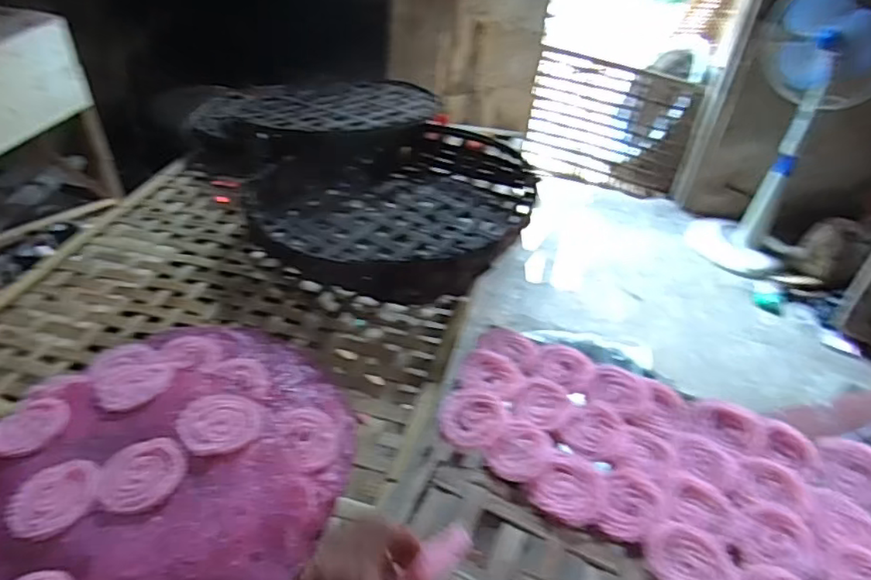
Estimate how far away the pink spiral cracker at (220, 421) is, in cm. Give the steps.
Opposite edges: (175, 428), (264, 418)
True size ≈ 9.3 cm
Size in the image = √((264 - 175)² + (428 - 418)²) = 90 px
Focal length ≈ 600 px
Distance = focal length · true size / size in the image = 600 · 9.3 / 90 = 62.0 cm
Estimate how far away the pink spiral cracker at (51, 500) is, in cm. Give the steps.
Opposite edges: (9, 532), (98, 466)
True size ≈ 10.2 cm
Size in the image = √((98 - 9)² + (532 - 466)²) = 111 px
Distance = focal length · true size / size in the image = 600 · 10.2 / 111 = 55.1 cm
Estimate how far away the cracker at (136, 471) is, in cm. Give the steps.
Opposite edges: (99, 476), (185, 475)
True size ≈ 8.0 cm
Size in the image = √((185 - 99)² + (476 - 475)²) = 86 px
Distance = focal length · true size / size in the image = 600 · 8.0 / 86 = 55.8 cm
